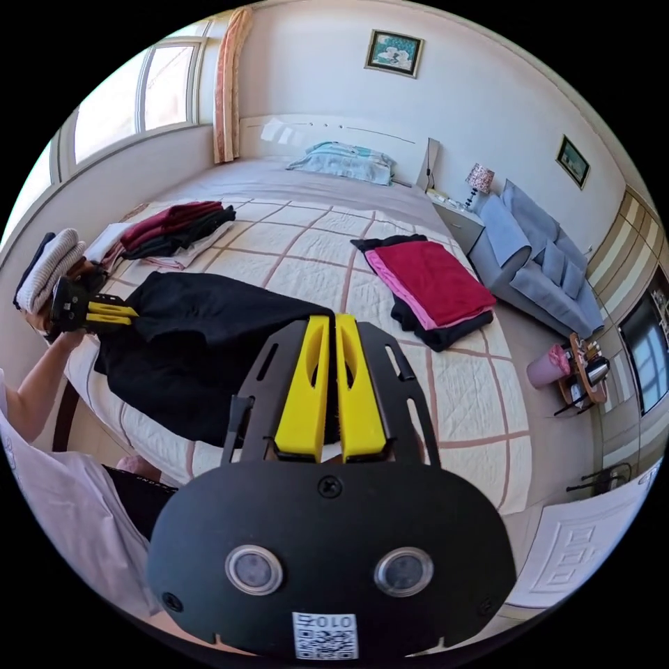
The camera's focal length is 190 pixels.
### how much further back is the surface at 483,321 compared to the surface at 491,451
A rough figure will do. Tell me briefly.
17 cm farther.

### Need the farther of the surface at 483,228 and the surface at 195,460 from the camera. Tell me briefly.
The more distant is the surface at 483,228.

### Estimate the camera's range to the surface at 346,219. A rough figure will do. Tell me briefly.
The camera is 72 cm from the surface at 346,219.

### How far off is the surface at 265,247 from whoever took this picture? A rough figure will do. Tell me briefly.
Approximately 54 cm.

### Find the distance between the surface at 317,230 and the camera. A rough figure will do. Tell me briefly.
The surface at 317,230 sits about 64 cm away.

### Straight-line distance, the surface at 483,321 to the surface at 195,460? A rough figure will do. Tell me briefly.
Roughly 71 cm.

